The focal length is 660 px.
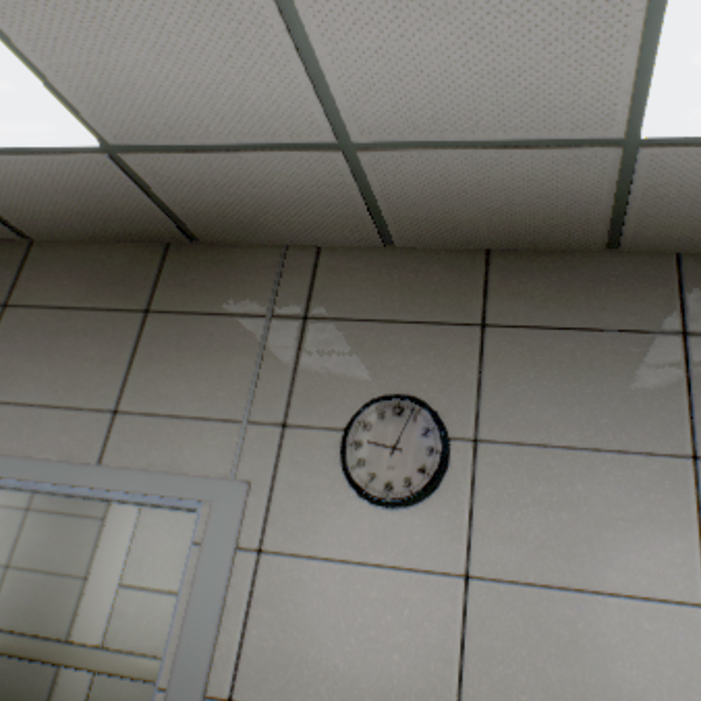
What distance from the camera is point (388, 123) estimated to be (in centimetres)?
219

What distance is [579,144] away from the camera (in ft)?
7.04

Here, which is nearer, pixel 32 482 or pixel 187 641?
pixel 187 641

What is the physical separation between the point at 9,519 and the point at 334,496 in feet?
17.0

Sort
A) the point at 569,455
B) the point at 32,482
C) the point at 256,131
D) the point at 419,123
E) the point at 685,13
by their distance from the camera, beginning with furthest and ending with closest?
1. the point at 32,482
2. the point at 569,455
3. the point at 256,131
4. the point at 419,123
5. the point at 685,13

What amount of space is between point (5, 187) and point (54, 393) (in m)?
0.98

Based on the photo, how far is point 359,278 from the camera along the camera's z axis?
10.1ft

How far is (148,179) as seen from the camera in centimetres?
284

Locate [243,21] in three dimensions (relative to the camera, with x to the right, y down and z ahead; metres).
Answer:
(-0.31, -0.97, 1.85)

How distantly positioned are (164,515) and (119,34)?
514 centimetres

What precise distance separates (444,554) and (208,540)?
942 mm

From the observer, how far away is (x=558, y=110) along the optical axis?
1.98m

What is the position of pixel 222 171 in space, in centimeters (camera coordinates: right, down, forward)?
(-52, -74, 267)

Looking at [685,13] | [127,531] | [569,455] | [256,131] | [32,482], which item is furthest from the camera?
[127,531]

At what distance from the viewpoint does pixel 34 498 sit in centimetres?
685

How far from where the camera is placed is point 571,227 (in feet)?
8.72

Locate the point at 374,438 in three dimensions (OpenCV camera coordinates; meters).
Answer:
(0.11, 0.33, 2.76)

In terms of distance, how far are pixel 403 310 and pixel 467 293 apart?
0.30 metres

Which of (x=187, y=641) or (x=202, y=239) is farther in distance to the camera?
(x=202, y=239)

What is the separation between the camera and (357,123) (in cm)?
222

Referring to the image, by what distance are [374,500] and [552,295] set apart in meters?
1.12

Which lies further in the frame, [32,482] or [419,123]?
[32,482]

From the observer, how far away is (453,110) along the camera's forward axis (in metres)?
2.07
